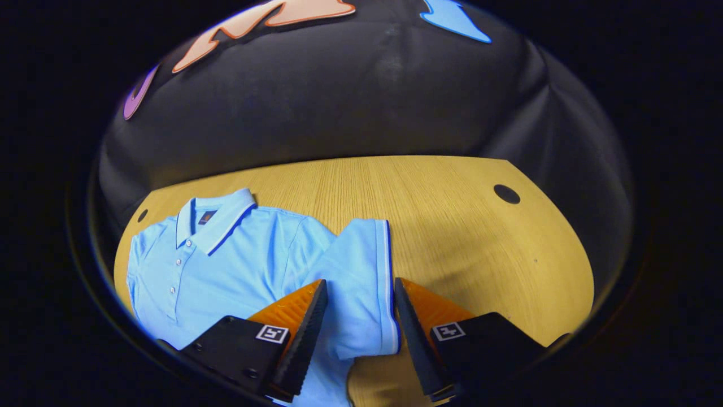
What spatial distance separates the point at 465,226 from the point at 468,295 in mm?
96

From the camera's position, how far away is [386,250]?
164mm

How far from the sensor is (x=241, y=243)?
0.168 metres

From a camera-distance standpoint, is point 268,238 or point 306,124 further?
point 306,124

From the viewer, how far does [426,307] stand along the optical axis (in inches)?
3.64

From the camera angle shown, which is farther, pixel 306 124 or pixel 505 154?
pixel 505 154

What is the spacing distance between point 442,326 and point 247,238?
0.207 meters

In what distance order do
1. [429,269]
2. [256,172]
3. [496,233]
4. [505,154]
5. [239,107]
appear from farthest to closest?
[505,154]
[256,172]
[239,107]
[496,233]
[429,269]

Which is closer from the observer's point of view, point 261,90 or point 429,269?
point 429,269

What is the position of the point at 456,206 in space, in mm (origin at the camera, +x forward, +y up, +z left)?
(220, 3, -127)

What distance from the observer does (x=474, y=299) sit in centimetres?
12.2

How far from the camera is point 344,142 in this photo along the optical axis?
29.9 centimetres

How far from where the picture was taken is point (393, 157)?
322 mm

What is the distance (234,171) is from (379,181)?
0.994ft

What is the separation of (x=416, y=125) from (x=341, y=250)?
27.1cm

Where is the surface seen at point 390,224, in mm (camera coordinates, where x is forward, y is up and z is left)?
(199, -21, -32)

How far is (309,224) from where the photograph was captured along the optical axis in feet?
0.655

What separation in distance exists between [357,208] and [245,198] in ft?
0.544

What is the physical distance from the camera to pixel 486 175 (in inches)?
11.06

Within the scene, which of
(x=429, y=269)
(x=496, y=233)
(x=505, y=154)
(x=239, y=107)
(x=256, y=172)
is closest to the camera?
(x=429, y=269)

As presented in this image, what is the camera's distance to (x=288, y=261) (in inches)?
6.44

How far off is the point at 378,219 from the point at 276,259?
12.3 cm

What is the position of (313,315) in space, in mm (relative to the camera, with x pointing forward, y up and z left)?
(89, -75, 30)
